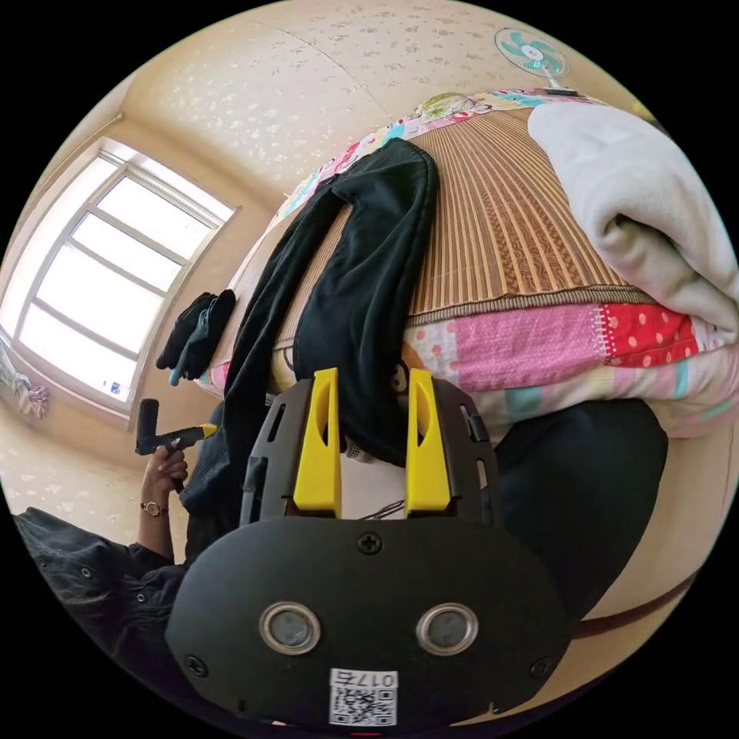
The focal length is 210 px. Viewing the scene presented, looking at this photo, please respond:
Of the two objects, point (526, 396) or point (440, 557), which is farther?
point (526, 396)

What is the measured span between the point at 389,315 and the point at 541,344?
5.42 inches

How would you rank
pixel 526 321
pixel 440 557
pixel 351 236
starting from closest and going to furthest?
pixel 440 557
pixel 526 321
pixel 351 236

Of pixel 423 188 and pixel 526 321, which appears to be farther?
pixel 423 188

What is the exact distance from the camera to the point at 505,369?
149 millimetres

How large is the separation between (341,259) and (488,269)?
0.21 meters

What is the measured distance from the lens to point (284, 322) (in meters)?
0.34

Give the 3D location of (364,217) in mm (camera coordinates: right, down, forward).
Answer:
(-11, -279, 316)

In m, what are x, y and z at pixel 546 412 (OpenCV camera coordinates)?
(0.153, 0.030, 0.148)

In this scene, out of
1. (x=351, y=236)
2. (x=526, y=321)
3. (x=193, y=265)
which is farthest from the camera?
(x=193, y=265)

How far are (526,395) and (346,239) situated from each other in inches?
13.13

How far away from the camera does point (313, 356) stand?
248 mm

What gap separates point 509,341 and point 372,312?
12.7 cm

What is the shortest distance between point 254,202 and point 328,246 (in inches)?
79.71

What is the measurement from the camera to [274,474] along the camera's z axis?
0.07 meters

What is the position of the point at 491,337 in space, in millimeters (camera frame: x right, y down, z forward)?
(94, -31, 150)

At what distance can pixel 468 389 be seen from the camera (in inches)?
6.77

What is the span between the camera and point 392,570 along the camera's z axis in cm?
3.8

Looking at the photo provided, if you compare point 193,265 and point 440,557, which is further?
point 193,265

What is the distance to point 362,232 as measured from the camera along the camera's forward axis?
11.53 inches

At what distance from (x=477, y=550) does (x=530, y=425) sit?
195 mm

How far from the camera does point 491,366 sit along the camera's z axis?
0.15m

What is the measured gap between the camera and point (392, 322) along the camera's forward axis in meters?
0.20
